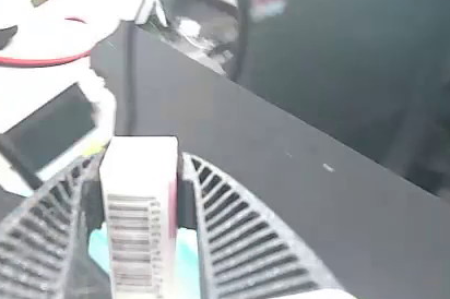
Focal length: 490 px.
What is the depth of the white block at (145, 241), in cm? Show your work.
Actual span: about 1.7 cm
Edges: (108, 241), (175, 241)
Span in pixels = 175 - 108 = 67 px
Depth = focal length * actual span / span in pixels = 490 * 1.7 / 67 = 12.4 cm
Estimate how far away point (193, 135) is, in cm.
49.8
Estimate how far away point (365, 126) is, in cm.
77.3
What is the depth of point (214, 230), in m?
0.097
